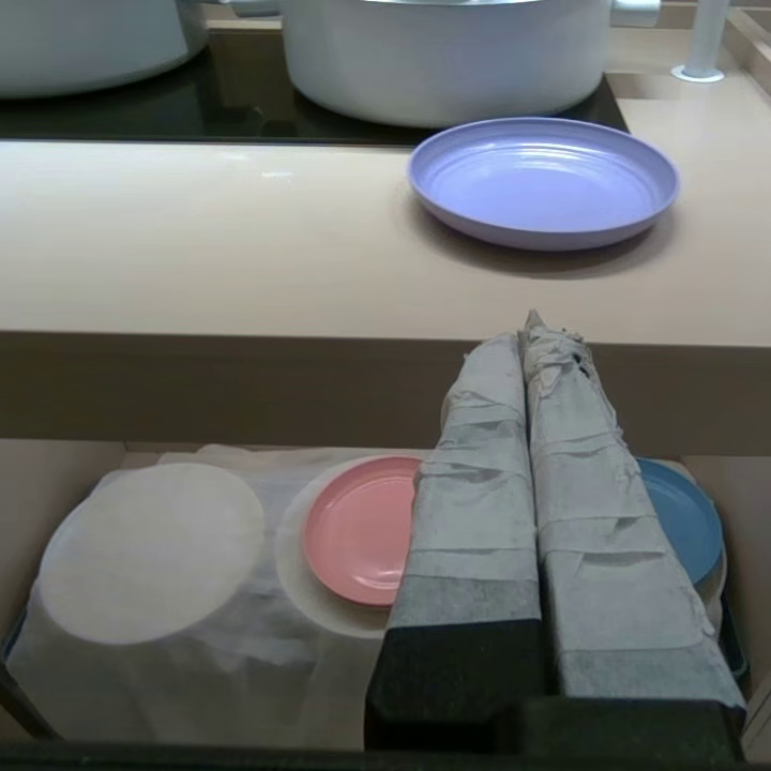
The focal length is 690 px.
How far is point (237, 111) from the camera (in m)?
0.624
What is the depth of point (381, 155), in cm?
56.4
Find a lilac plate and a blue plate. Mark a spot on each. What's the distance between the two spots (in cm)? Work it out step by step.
Lilac plate: at (541, 183), depth ≈ 52.9 cm
Blue plate: at (683, 507), depth ≈ 78.0 cm
Difference across the image ≈ 34.9 cm
Depth difference = 78.0 − 52.9 = 25.1 cm
Total distance = √(difference across the image² + depth difference²) = √(34.9² + 25.1²) = 43.0 cm
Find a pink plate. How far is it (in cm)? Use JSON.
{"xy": [356, 539], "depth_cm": 76.4}
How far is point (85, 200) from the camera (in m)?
0.500
